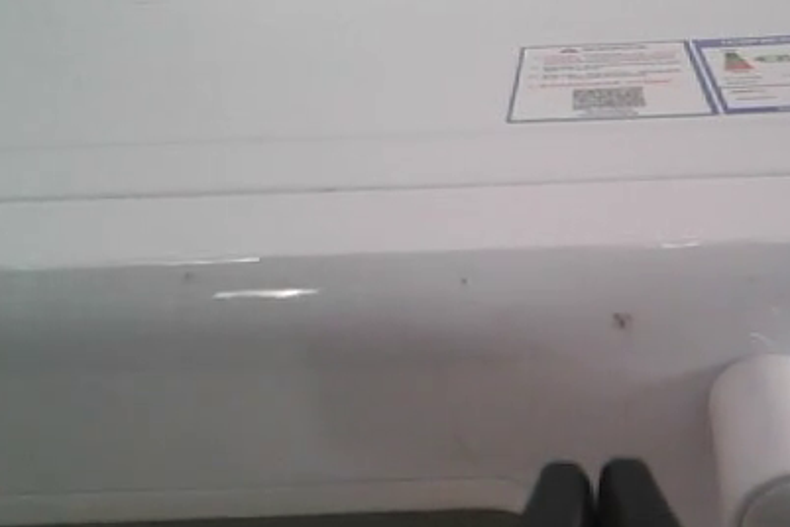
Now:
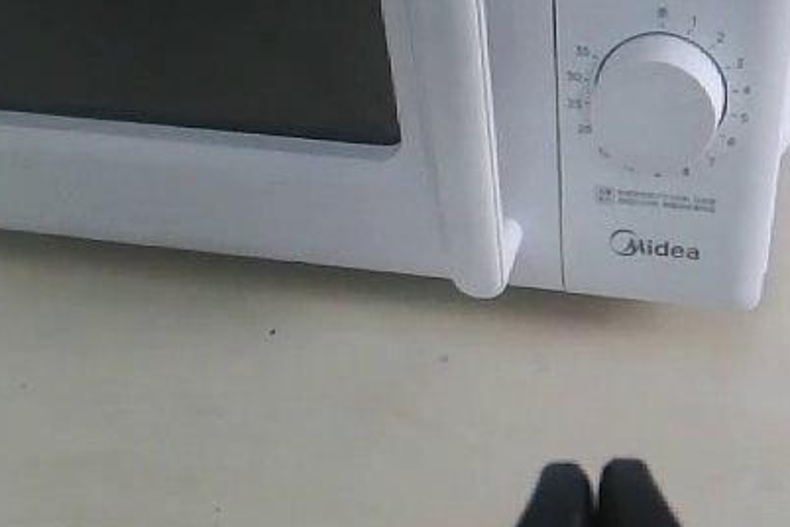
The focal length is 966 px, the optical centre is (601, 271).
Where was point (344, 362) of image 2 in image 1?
out of view
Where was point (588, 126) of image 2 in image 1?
out of view
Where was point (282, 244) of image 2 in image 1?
out of view
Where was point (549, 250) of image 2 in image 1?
out of view
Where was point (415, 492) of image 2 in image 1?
out of view
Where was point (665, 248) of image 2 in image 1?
out of view
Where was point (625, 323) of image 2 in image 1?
out of view
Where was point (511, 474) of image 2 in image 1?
out of view
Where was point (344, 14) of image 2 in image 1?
out of view
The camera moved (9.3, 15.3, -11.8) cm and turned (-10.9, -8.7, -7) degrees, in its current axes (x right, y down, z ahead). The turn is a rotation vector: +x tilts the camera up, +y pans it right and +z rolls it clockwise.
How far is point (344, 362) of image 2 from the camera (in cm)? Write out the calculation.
Same point in image 1: out of view, so can't triangulate
Depth by eye ≈ 39.3 cm
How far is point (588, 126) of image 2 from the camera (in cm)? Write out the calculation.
Same point in image 1: out of view, so can't triangulate
Depth by eye ≈ 34.6 cm
